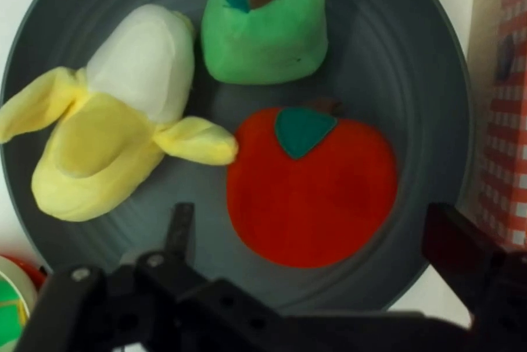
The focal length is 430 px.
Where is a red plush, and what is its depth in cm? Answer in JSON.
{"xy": [310, 202], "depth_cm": 18.6}
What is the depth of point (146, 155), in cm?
21.1
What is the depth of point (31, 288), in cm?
25.9
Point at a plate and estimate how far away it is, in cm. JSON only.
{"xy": [403, 68], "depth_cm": 23.8}
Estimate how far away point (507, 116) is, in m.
0.175
